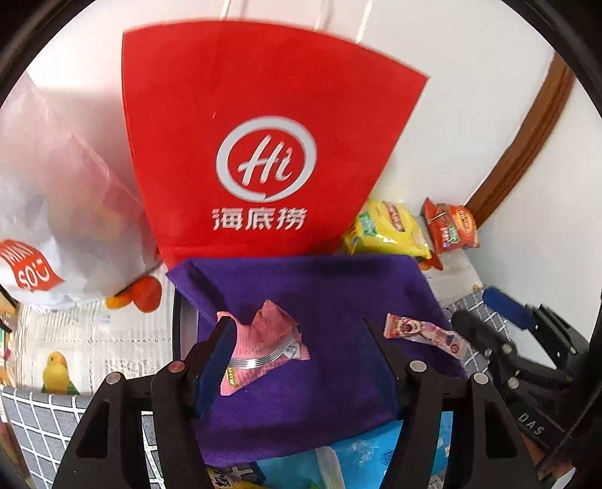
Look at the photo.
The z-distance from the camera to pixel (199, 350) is 0.084 meters.
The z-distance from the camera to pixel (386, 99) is 0.141 meters.
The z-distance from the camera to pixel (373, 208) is 0.356 meters.
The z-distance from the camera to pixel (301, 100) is 0.138 meters.
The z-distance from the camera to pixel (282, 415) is 0.195 meters.
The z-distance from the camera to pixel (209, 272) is 0.252 meters.
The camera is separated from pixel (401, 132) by 0.168 meters.
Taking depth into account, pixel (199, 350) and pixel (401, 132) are 0.219 meters apart.
